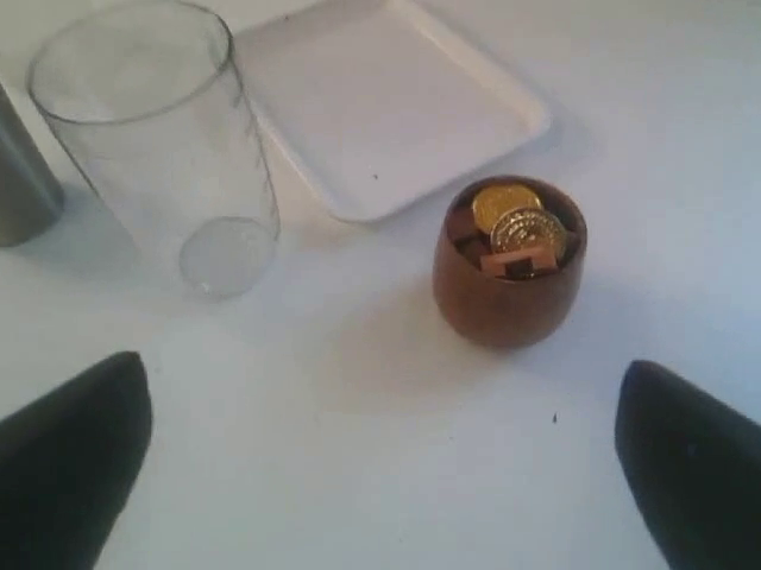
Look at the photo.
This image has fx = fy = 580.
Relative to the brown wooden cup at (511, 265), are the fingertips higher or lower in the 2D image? Lower.
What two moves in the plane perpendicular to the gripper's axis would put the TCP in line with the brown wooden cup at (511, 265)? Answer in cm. Right by 6.0 centimetres, then down by 2.1 centimetres.
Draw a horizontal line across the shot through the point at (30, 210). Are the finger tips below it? Yes.
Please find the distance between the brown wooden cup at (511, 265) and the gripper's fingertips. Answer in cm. About 15.9 centimetres.
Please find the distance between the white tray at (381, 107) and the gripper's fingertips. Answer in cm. About 35.5 centimetres.
